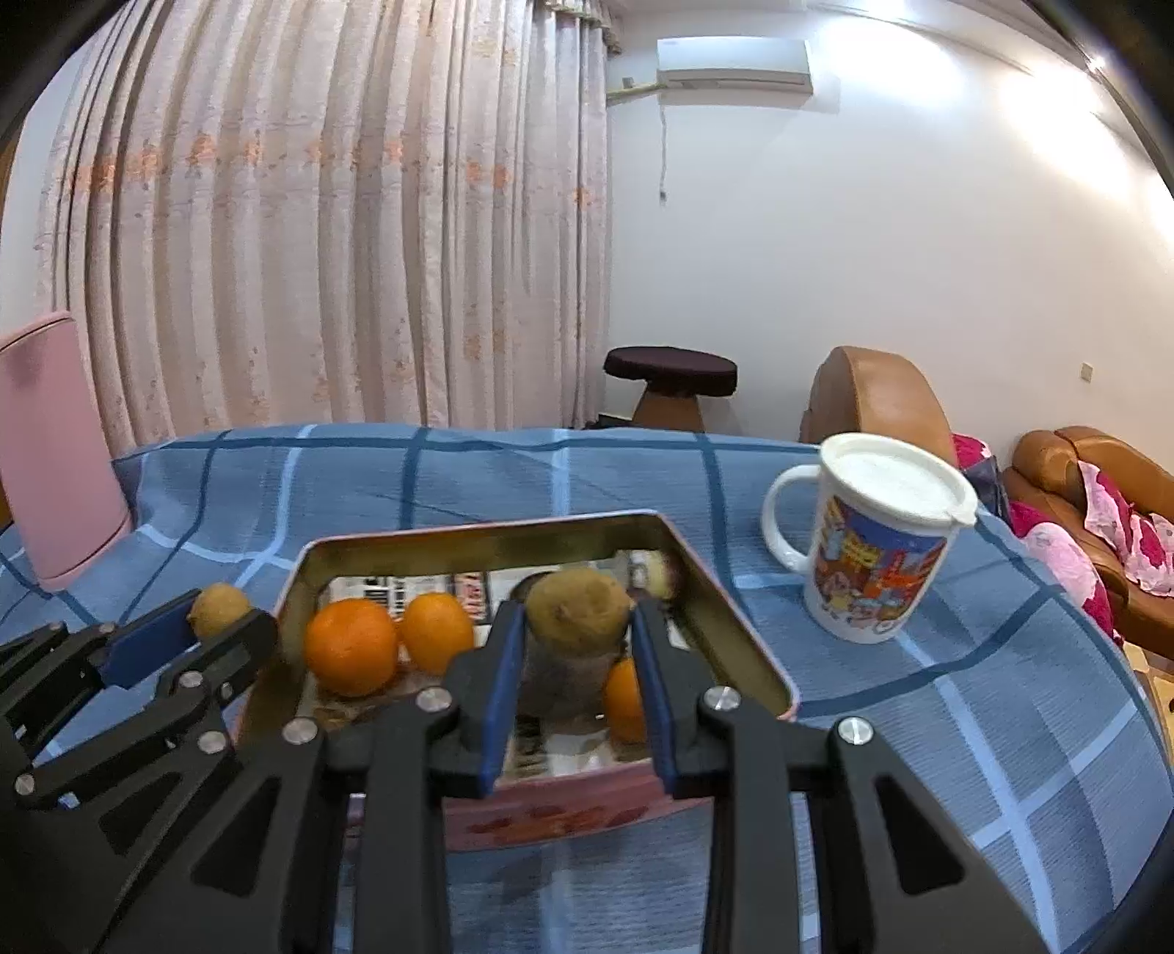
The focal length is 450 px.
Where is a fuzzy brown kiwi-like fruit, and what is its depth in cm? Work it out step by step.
Position in the image: (579, 601)
Opposite edges: (571, 568), (589, 656)
Apparent span = sqrt((589 - 571)^2 + (656 - 568)^2) = 90 px
Physical span ≈ 2.5 cm
Depth = focal length * physical span / apparent span = 450 * 2.5 / 90 = 12.5 cm
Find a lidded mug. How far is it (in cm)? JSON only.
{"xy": [872, 543], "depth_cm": 18.6}
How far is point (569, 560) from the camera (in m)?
0.27
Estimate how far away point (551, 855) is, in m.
0.12
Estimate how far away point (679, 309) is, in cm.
227.8
